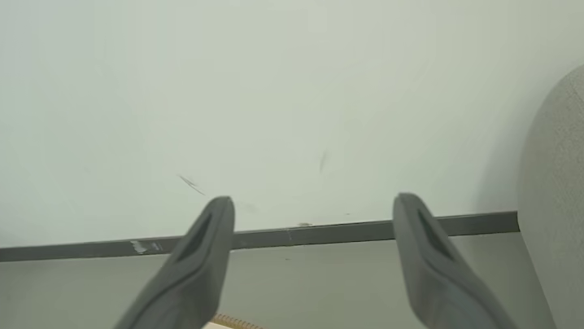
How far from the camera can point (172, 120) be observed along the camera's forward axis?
0.66 meters

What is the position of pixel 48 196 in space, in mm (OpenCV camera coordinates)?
(-513, 67, 836)

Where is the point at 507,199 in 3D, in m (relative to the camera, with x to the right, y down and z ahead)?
(0.341, 0.056, 0.632)

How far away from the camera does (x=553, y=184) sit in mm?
395

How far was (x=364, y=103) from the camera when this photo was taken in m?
0.58

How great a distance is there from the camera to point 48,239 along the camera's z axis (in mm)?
925

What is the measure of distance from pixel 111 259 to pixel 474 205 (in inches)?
30.29

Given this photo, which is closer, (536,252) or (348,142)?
(536,252)

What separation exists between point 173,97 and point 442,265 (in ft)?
2.02

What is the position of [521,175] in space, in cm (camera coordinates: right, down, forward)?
(29.7, 1.4, 51.8)

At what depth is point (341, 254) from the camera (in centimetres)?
73.6

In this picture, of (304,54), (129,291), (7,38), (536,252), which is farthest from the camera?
(129,291)

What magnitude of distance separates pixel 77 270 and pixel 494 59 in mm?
917

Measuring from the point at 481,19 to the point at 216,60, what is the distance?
0.35m

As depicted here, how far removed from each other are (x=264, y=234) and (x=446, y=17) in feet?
1.59

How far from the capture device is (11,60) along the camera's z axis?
0.65 meters

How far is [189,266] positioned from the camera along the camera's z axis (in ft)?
0.27

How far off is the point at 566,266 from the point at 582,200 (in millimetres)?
68

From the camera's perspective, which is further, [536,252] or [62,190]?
[62,190]

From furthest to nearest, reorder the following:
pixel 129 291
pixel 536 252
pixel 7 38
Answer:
1. pixel 129 291
2. pixel 7 38
3. pixel 536 252

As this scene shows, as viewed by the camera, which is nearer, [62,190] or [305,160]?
[305,160]

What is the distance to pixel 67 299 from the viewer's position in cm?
82.5

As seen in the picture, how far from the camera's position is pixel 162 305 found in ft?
0.24
